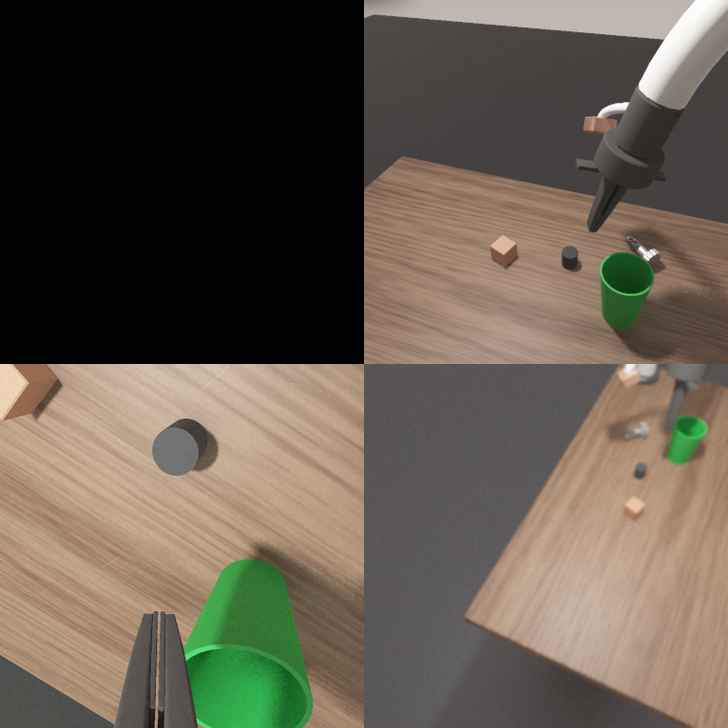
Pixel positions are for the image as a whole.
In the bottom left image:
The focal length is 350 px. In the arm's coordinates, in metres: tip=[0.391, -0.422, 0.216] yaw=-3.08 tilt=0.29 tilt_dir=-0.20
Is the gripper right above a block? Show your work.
Block: at (10, 386)
Where the gripper would land: (211, 504)
Offset right in the image ≈ -0.128 m
Offset up in the image ≈ 0.073 m
Image right, in the arm's axes = (cos(yaw), sin(yaw)) = (cos(-3.08), sin(-3.08)) = (-0.998, -0.062)
Image up, in the arm's axes = (-sin(yaw), cos(yaw)) = (0.062, -0.998)
Move = offset right × image right + offset up × image up = -0.128 × (-0.998, -0.062) + 0.073 × (0.062, -0.998) = (0.132, -0.065) m
Target = tip + move = (0.391, -0.422) + (0.132, -0.065) = (0.523, -0.487) m
Length of the move = √(0.132² + (-0.065)²) = 0.147 m
Lined up (within 0.02 m)? 0.147 ≥ 0.02, so no
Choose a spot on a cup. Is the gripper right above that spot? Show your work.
Cup: at (245, 676)
Where the gripper would land: (211, 504)
Offset right in the image ≈ 0.043 m
Offset up in the image ≈ -0.098 m
Image right, in the arm's axes = (cos(yaw), sin(yaw)) = (cos(-3.08), sin(-3.08)) = (-0.998, -0.062)
Image up, in the arm's axes = (-sin(yaw), cos(yaw)) = (0.062, -0.998)
Move = offset right × image right + offset up × image up = 0.043 × (-0.998, -0.062) + (-0.098) × (0.062, -0.998) = (-0.049, 0.095) m
Target = tip + move = (0.391, -0.422) + (-0.049, 0.095) = (0.342, -0.327) m
Length of the move = √((-0.049)² + 0.095²) = 0.107 m
Lined up (within 0.02 m)? 0.107 ≥ 0.02, so no
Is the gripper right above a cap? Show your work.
Cap: at (180, 447)
Where the gripper would land: (211, 504)
Offset right in the image ≈ -0.019 m
Offset up in the image ≈ 0.046 m
Image right, in the arm's axes = (cos(yaw), sin(yaw)) = (cos(-3.08), sin(-3.08)) = (-0.998, -0.062)
Image up, in the arm's axes = (-sin(yaw), cos(yaw)) = (0.062, -0.998)
Move = offset right × image right + offset up × image up = -0.019 × (-0.998, -0.062) + 0.046 × (0.062, -0.998) = (0.022, -0.045) m
Target = tip + move = (0.391, -0.422) + (0.022, -0.045) = (0.413, -0.467) m
Length of the move = √(0.022² + (-0.045)²) = 0.050 m
Lined up (within 0.02 m)? 0.050 ≥ 0.02, so no
